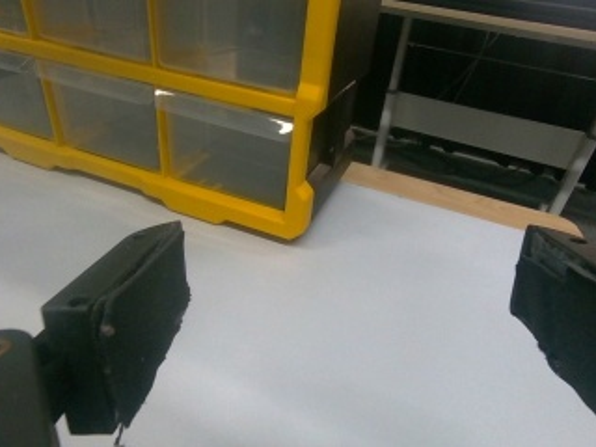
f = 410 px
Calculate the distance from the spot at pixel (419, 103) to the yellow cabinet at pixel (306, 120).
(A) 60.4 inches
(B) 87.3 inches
(A)

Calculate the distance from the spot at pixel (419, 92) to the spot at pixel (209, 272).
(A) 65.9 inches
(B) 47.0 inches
(A)

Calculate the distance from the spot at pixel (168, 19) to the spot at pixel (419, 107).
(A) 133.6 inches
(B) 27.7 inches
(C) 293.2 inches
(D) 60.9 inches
(D)

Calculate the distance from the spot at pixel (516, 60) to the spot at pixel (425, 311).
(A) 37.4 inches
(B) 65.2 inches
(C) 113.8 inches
(B)

